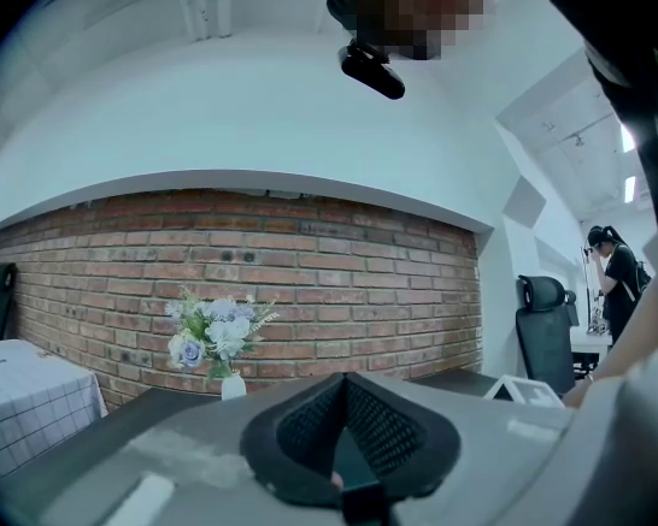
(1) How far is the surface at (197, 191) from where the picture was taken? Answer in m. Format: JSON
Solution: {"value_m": 0.56}
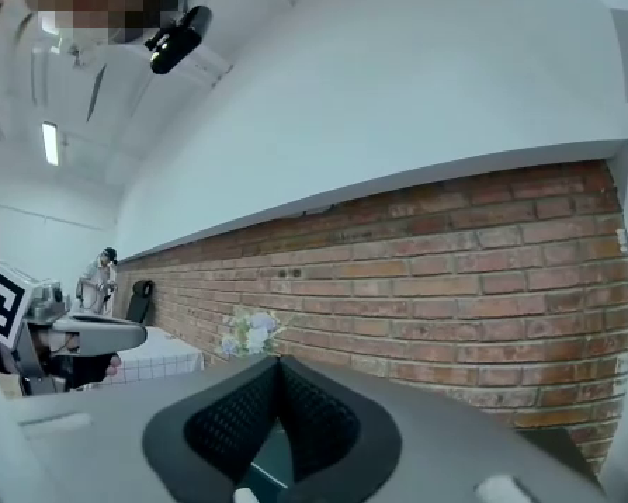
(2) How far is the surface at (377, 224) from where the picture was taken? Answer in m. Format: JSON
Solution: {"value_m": 0.66}
